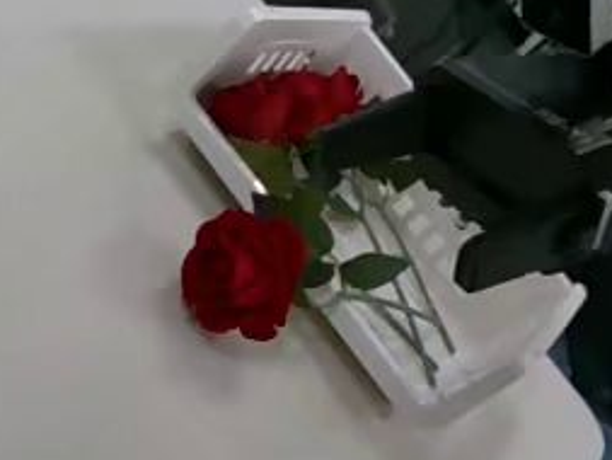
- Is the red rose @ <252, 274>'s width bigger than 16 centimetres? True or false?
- False
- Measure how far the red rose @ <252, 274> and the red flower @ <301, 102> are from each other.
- ~24.9 centimetres
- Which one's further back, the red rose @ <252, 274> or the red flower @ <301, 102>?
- The red flower
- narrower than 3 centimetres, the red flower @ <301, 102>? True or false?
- False
